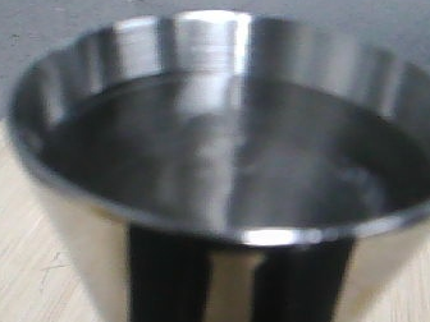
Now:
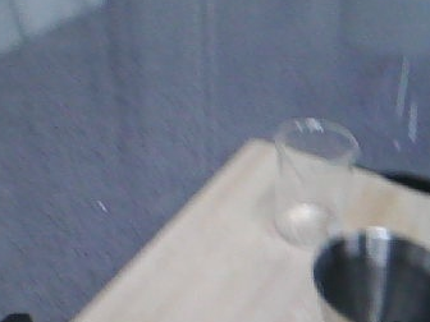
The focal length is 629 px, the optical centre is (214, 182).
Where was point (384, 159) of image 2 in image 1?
hidden
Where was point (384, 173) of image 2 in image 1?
hidden
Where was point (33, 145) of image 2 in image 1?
out of view
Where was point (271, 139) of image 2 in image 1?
hidden
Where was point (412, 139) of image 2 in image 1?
hidden
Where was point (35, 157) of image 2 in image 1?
out of view
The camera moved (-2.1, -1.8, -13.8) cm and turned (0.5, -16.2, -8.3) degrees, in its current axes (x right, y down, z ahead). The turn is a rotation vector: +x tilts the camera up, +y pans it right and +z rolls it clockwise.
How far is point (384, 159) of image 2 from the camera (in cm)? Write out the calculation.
Match in image 1: hidden, so can't triangulate
Estimated depth: about 52.0 cm
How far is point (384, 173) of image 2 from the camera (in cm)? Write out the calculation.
Match in image 1: hidden, so can't triangulate
Estimated depth: about 50.1 cm
